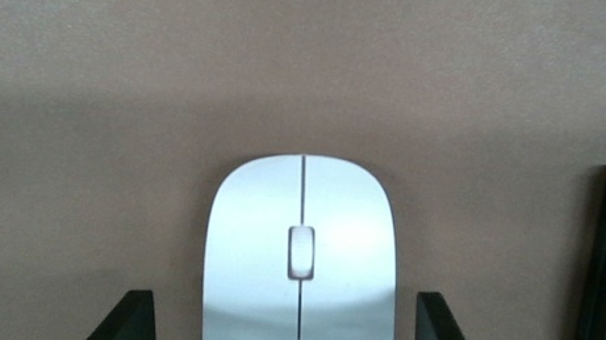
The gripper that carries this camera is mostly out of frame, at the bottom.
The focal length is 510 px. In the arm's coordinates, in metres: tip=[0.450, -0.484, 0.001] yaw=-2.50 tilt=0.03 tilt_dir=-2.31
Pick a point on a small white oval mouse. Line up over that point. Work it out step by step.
Small white oval mouse: at (300, 251)
Where the gripper would land: (285, 331)
Gap right in the picture ≈ 0.006 m
Gap up in the picture ≈ 0.032 m
Picture right, in the arm's axes = (cos(yaw), sin(yaw)) = (cos(-2.50), sin(-2.50)) = (-0.801, -0.598)
Picture up, in the arm's axes = (-sin(yaw), cos(yaw)) = (0.598, -0.801)
Move = gap right · picture right + gap up · picture up = 0.006 · (-0.801, -0.598) + 0.032 · (0.598, -0.801) = (0.014, -0.029) m
Target = tip + move = (0.450, -0.484) + (0.014, -0.029) = (0.464, -0.513) m
Distance to move = √(0.014² + (-0.029)²) = 0.032 m
Lined up before moving (within 0.02 m)? 0.032 ≥ 0.02, so no
